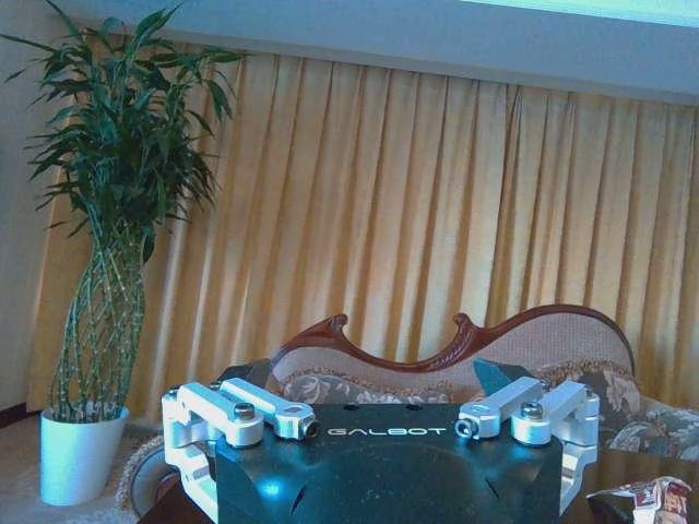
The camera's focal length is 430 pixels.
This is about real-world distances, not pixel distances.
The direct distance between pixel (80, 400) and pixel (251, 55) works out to 2.1m.
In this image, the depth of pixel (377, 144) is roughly 2.6m.
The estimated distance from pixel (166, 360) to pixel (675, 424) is 2.5m.
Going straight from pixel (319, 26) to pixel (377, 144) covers 0.7m.
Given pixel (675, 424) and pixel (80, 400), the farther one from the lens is pixel (80, 400).
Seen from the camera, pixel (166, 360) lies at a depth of 2.5m.
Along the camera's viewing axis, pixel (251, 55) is 2.6m out.
